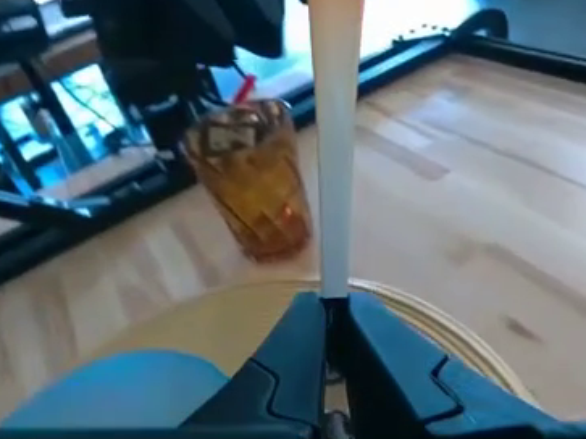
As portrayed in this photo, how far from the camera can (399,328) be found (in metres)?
0.088

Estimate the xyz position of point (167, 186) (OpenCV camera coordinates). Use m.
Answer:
(-0.137, -0.036, 0.572)

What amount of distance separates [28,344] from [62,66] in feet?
3.683

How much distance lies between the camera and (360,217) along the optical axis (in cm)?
45.4

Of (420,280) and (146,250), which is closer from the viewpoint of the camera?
(420,280)

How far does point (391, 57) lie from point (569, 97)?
9.61 inches

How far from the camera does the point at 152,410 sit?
287 millimetres

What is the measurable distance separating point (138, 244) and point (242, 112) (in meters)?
0.182

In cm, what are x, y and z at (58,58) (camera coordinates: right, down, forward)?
(-60.4, -41.4, 135.8)

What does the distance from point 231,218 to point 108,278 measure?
0.152 meters

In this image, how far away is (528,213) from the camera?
39.9 cm

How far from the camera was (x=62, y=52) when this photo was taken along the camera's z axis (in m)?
1.354

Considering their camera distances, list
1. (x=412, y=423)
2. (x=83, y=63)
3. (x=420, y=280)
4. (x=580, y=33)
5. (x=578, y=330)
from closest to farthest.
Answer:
1. (x=412, y=423)
2. (x=578, y=330)
3. (x=420, y=280)
4. (x=83, y=63)
5. (x=580, y=33)

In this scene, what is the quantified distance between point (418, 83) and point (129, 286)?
404mm

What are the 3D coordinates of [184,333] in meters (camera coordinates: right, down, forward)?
(-0.082, 0.086, 0.395)

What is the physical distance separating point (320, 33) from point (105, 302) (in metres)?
0.419

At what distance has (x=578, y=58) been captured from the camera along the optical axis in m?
0.533

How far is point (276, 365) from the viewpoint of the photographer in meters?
0.074

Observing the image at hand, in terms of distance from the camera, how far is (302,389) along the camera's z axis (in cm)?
6.7

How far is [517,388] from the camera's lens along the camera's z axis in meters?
0.284

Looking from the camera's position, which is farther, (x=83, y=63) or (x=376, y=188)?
(x=83, y=63)

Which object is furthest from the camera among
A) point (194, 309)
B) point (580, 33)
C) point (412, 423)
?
point (580, 33)

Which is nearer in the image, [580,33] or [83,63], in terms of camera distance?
[83,63]
